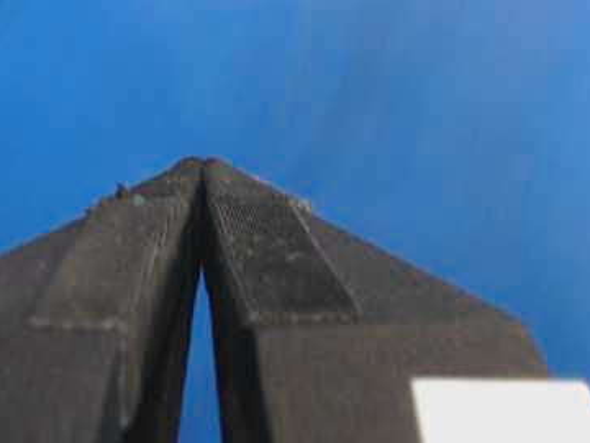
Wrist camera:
From the camera's viewpoint, the closer of pixel (548, 356) and pixel (376, 25) is pixel (548, 356).
The camera is separated from pixel (179, 13) by 276mm.
In the real scene, pixel (361, 151) and pixel (376, 25) are separated by 42mm, point to point.
Pixel (361, 151) has a depth from the camera of 260mm.
The segment joining pixel (440, 125) and pixel (2, 227) has a length of 111mm.
The camera is separated from pixel (440, 125) by 267mm.
Pixel (33, 71) sits 260mm from the camera.
